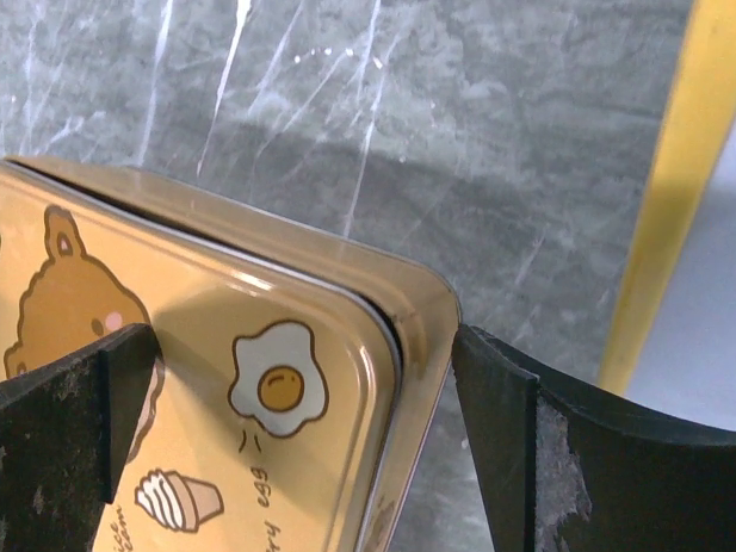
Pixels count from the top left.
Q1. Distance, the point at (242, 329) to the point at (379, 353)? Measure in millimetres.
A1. 37

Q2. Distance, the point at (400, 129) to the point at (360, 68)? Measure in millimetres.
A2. 27

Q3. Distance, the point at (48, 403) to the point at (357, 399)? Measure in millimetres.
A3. 64

